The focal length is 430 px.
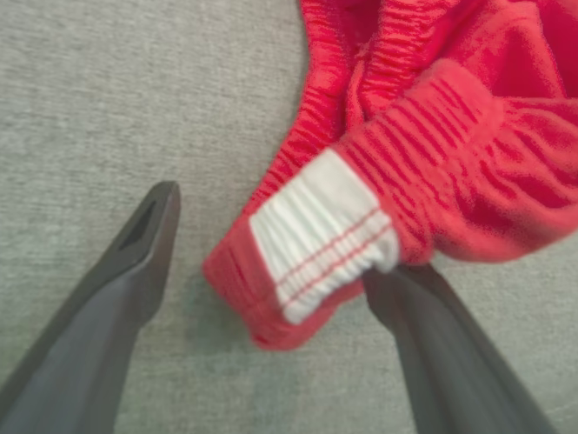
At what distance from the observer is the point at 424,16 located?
0.13 meters

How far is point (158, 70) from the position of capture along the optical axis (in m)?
0.11

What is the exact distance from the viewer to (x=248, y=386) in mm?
114

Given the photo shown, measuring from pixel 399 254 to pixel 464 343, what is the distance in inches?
0.72

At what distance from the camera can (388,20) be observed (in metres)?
0.13

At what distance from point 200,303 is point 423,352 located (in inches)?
2.25

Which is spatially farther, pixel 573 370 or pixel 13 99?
pixel 573 370

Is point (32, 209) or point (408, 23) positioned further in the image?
point (408, 23)

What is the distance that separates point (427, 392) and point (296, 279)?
2.8cm

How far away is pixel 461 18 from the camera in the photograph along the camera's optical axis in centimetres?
13.0

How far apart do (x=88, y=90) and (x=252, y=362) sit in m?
0.08

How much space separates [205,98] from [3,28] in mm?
54

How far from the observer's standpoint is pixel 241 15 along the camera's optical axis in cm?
13.1

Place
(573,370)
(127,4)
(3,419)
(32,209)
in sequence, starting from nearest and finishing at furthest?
(3,419), (32,209), (127,4), (573,370)

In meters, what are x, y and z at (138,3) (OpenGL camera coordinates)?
(-0.044, 0.062, -0.114)

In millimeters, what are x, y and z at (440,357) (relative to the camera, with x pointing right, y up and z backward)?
(23, -22, -70)

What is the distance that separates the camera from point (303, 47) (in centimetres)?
14.1

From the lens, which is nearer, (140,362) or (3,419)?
(3,419)

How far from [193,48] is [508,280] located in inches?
5.54

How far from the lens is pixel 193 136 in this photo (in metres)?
0.11

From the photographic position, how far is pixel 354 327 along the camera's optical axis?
0.13 meters

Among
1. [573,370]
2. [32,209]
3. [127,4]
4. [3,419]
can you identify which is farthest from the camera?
[573,370]

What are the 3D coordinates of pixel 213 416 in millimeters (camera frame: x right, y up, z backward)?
(-19, -49, -108)
